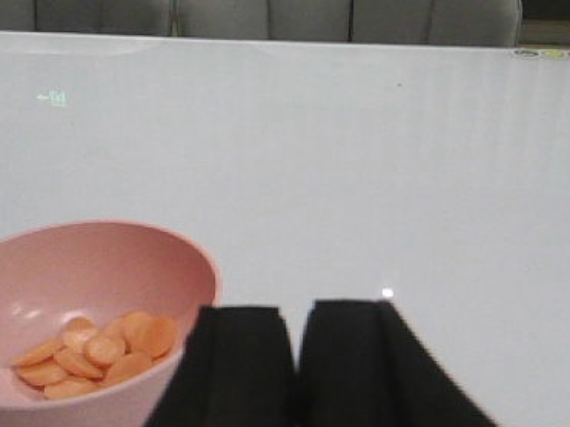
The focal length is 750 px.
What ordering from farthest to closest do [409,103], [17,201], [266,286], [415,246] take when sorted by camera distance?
[409,103], [17,201], [415,246], [266,286]

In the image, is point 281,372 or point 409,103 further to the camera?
point 409,103

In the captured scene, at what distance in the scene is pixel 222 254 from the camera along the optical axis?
1.577ft

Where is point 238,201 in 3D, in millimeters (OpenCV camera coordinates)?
(-33, -8, 540)

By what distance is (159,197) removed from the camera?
1.792ft

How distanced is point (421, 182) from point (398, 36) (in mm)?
606

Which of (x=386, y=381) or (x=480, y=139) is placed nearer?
(x=386, y=381)

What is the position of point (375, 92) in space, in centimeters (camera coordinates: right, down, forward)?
(8.8, -11.7, 72.7)

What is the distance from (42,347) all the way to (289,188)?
0.232 m

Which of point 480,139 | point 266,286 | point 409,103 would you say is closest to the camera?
point 266,286

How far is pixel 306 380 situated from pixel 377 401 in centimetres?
1.0

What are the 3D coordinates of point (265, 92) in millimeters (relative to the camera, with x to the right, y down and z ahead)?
(-19, -117, 728)

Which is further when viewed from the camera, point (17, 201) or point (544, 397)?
point (17, 201)

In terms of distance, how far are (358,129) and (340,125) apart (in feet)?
0.062

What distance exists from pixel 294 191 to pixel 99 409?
11.13 inches

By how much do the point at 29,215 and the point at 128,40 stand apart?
0.412m

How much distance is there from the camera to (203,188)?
1.830 ft

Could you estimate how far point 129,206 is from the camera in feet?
1.756

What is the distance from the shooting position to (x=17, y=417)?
0.948ft

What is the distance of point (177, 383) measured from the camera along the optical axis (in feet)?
0.315

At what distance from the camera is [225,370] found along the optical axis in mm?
99

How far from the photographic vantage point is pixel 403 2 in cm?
110.3

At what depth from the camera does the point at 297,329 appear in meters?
0.416
